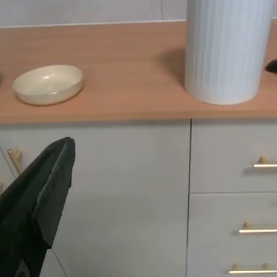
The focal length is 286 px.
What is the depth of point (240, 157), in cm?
55.8
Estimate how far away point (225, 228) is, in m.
0.712
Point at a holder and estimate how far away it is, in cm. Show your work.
Pixel: (228, 48)
Opposite edges: (185, 49), (264, 51)
Size in the image = √((264 - 185)² + (51 - 49)²) = 79 px
Actual size ≈ 12.6 cm
Distance from the camera = focal length · actual size / size in the image = 286 · 12.6 / 79 = 45.6 cm
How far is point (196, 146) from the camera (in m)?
0.540
